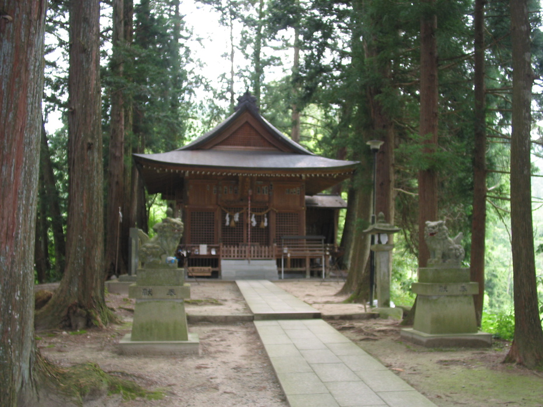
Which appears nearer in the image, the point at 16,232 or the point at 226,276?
the point at 16,232

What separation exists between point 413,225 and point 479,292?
749 cm

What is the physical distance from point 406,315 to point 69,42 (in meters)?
7.69

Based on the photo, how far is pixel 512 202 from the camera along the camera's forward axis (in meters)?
6.04

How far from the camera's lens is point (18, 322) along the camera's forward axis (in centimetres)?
349

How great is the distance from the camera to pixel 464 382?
5.12 m

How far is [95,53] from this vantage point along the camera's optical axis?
8430 mm

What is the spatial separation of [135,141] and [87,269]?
41.5 ft

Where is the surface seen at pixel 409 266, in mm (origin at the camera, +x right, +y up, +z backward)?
(6849, -3106, -23953)

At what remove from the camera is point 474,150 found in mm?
9016

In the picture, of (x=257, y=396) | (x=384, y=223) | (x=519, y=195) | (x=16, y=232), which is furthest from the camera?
(x=384, y=223)

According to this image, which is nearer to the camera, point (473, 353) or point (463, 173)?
point (473, 353)

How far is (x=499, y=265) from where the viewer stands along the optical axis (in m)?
34.6

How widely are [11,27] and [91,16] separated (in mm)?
5383

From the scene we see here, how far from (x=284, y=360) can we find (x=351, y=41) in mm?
9775

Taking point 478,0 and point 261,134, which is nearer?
point 478,0

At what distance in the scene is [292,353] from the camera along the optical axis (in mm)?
6355

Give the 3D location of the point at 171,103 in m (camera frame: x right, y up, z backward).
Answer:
(-4.61, 4.59, -22.20)

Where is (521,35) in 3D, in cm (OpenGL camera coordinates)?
(317, 213, -613)

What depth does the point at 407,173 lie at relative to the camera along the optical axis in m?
16.5

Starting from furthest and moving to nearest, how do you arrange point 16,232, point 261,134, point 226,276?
point 261,134, point 226,276, point 16,232

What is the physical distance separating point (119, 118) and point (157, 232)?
399 inches

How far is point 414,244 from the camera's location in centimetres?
1598
